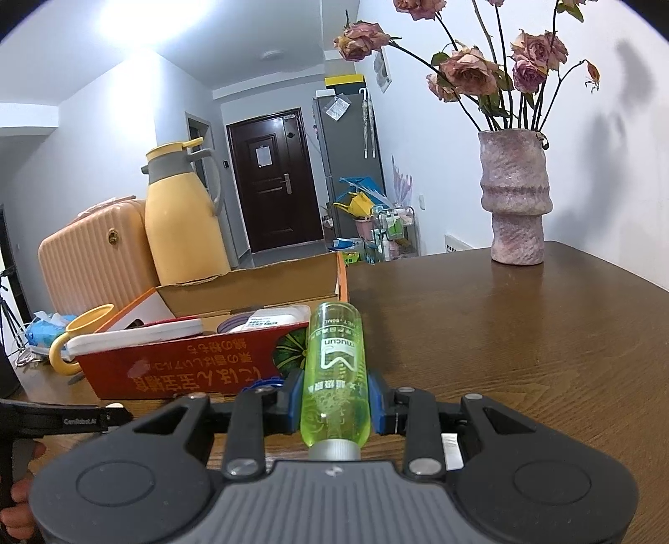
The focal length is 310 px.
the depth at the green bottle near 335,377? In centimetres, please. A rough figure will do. 12 cm
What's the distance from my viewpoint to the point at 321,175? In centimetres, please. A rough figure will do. 420 cm
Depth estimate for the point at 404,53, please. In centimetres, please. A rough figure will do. 127 cm
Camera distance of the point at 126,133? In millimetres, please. 2076 mm
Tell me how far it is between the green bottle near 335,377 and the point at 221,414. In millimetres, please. 49 mm
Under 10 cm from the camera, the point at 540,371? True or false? False
